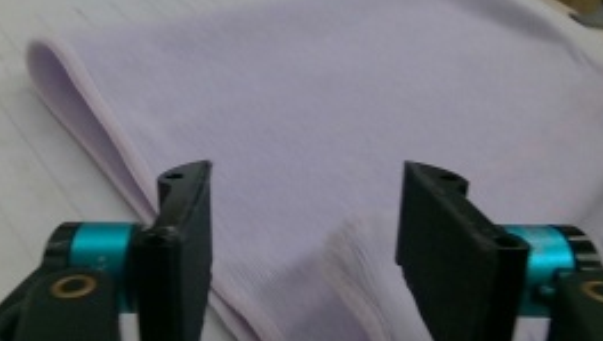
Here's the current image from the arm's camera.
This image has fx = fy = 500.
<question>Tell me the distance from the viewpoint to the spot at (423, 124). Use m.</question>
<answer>0.254 m.</answer>
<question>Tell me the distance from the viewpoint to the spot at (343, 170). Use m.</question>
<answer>0.211 m.</answer>
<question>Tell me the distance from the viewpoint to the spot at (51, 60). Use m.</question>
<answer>0.191 m.</answer>
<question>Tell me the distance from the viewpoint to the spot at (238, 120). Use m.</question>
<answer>0.213 m.</answer>
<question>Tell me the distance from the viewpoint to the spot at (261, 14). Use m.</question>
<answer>0.271 m.</answer>
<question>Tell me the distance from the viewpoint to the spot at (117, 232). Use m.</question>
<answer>0.079 m.</answer>
